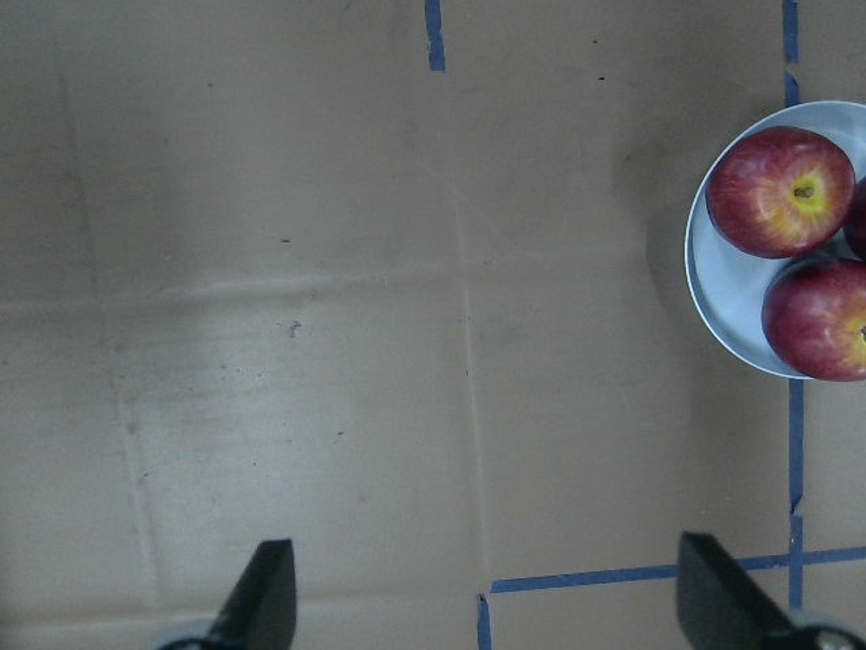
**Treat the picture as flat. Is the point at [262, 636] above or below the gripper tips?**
below

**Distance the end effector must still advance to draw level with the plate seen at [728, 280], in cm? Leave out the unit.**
27.6

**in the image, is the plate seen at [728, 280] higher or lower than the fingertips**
higher

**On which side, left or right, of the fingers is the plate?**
right

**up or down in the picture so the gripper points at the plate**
up

